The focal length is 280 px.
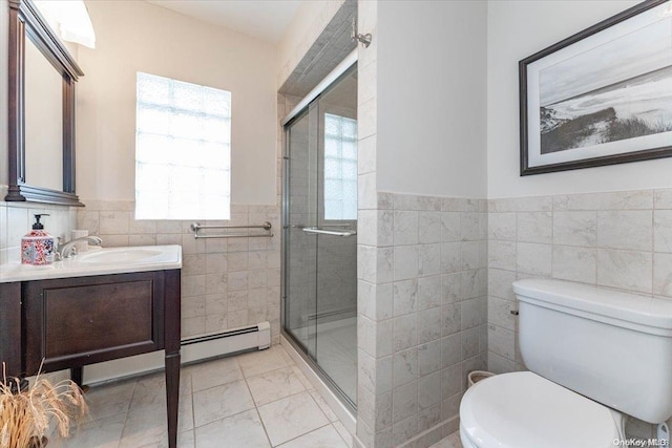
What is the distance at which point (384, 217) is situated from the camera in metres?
1.15

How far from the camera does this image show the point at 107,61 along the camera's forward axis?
1734 millimetres

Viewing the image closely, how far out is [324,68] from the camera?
1.97 m

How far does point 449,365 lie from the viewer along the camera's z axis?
1.37 m

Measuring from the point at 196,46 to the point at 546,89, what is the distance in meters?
2.18

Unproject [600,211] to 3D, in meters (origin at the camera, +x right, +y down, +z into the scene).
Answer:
(1.05, -0.05, 1.11)

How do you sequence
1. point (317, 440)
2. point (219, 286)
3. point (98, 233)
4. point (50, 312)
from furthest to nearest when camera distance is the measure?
point (219, 286) > point (98, 233) > point (317, 440) > point (50, 312)

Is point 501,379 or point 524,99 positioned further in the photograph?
point 524,99

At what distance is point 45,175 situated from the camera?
1.34 m

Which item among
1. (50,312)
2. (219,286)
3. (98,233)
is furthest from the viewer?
(219,286)

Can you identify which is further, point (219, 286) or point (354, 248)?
point (219, 286)

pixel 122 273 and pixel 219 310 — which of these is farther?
pixel 219 310

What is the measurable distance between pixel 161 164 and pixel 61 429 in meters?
1.60

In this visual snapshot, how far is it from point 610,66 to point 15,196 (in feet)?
7.72

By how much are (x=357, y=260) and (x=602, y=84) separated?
3.94 feet

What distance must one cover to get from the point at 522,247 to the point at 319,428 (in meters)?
1.34

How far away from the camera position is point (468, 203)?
1432 millimetres

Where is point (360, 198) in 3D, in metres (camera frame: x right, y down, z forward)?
(0.11, -0.11, 1.23)

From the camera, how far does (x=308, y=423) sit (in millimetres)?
1428

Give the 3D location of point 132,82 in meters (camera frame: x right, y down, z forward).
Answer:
(-1.31, -0.91, 1.80)

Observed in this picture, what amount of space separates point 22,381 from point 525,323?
6.31 feet

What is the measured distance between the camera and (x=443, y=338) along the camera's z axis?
134cm

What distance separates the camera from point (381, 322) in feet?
3.78
